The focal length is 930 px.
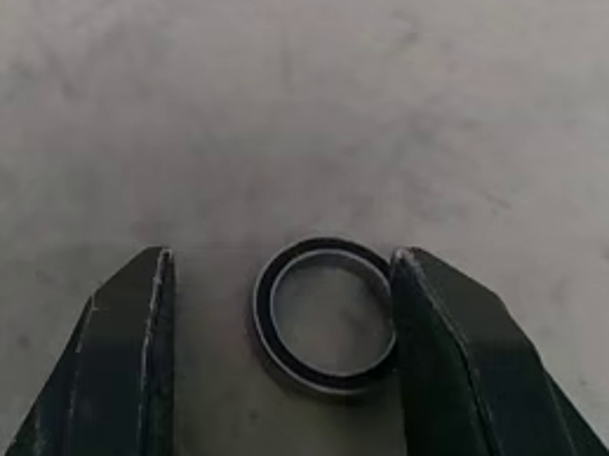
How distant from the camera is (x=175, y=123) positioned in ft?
0.368

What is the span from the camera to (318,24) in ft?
0.409

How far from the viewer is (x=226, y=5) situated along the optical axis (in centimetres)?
12.3

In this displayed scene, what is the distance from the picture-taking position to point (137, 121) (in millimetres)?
111

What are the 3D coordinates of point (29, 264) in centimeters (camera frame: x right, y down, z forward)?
(-3.0, 0.4, 9.9)

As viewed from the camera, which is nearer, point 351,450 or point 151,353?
point 151,353

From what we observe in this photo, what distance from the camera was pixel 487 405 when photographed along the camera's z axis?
75mm

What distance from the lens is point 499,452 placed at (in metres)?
0.072

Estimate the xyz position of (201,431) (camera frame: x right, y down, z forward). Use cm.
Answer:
(-1.1, 2.1, 9.6)

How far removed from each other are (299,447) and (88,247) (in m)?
0.031

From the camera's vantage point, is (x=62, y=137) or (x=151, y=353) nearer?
(x=151, y=353)

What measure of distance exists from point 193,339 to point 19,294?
0.019 meters

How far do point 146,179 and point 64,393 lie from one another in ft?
0.132

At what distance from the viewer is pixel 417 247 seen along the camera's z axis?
0.106 meters

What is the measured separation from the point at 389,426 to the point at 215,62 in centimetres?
5.0

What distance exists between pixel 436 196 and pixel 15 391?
0.055 m

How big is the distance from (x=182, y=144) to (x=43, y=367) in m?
0.032

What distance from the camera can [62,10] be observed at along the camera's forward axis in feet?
0.381

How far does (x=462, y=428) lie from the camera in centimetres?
7.7

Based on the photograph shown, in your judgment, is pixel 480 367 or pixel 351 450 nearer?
pixel 480 367

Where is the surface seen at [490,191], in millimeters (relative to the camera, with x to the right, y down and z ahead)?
(23, -5, 118)
